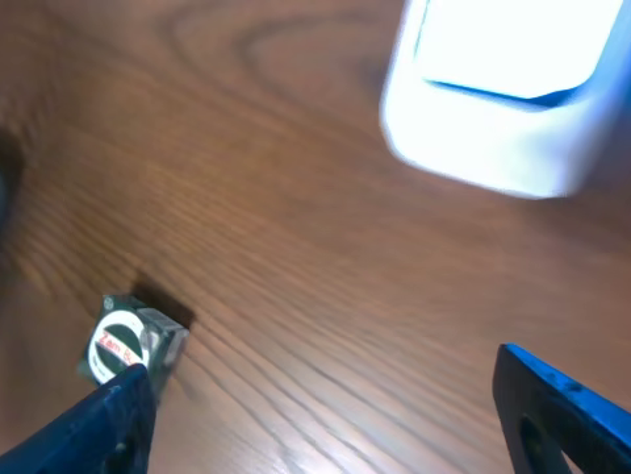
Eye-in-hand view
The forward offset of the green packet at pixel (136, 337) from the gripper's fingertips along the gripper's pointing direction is sixteen centimetres.
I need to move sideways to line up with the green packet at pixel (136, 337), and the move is twelve centimetres left.
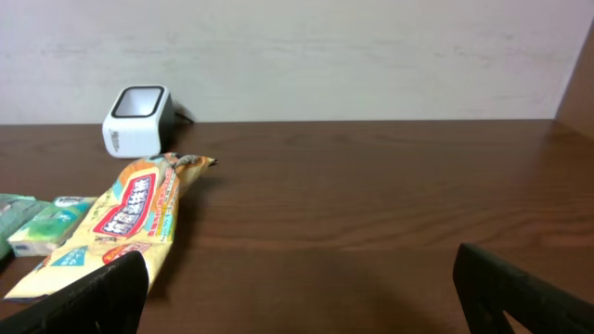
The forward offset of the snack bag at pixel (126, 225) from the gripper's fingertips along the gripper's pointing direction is eighteen centimetres.
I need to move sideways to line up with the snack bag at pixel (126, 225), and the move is seventeen centimetres left.
